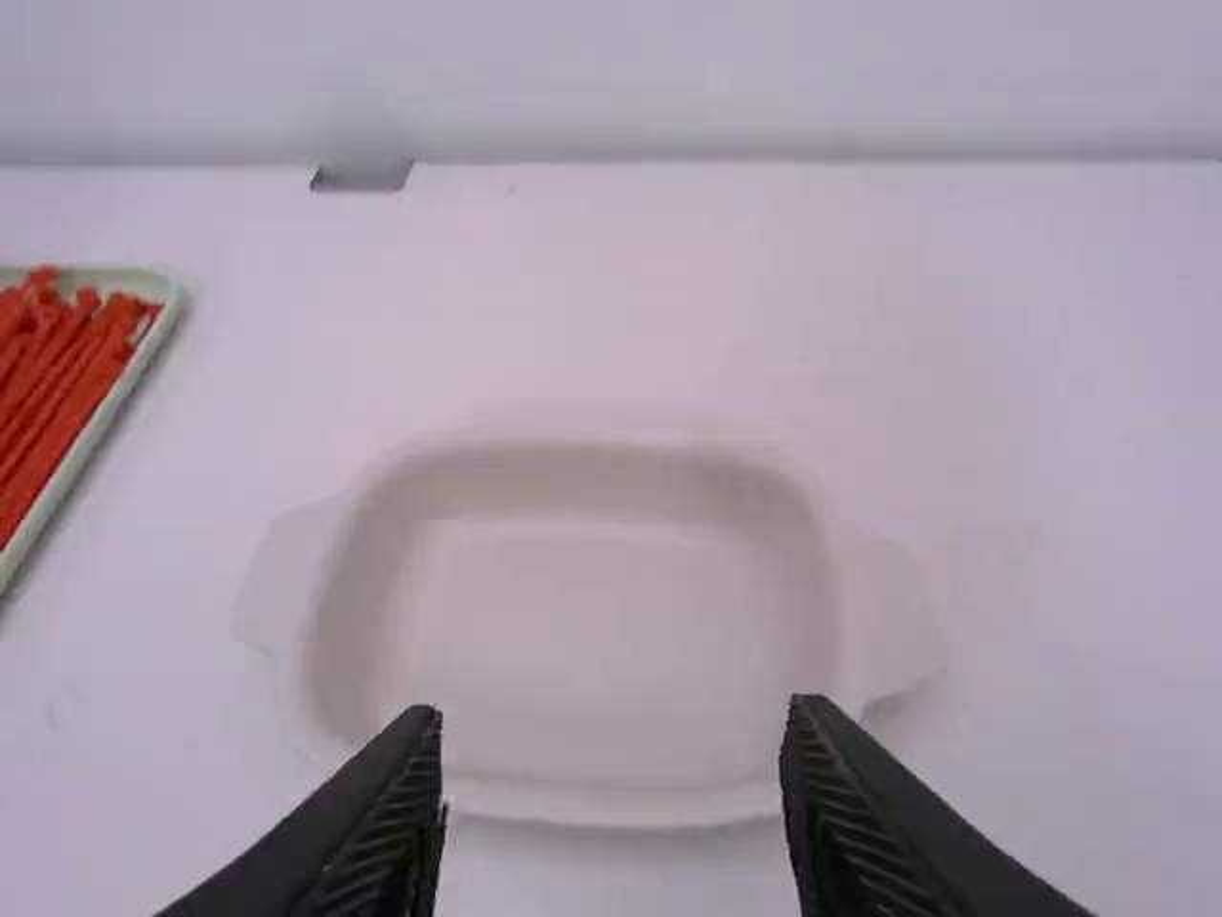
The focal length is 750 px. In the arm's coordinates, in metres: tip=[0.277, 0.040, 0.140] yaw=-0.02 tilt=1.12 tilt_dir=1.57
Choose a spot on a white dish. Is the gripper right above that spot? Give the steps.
White dish: pixel (573, 469)
Going straight down, the gripper lands: below the picture
Gap right in the picture ≈ -0.026 m
Gap up in the picture ≈ 0.161 m
Picture right, in the arm's axes = (cos(yaw), sin(yaw)) = (cos(-0.02), sin(-0.02)) = (1.000, -0.020)
Picture up, in the arm's axes = (-sin(yaw), cos(yaw)) = (0.020, 1.000)
Move = gap right * picture right + gap up * picture up = -0.026 * (1.000, -0.020) + 0.161 * (0.020, 1.000) = (-0.023, 0.162) m
New position = tip + move = (0.277, 0.040) + (-0.023, 0.162) = (0.254, 0.202) m
Distance to move = sqrt((-0.023)^2 + 0.162^2) = 0.164 m
Lined up (within 0.02 m)? 0.164 >= 0.02, so no
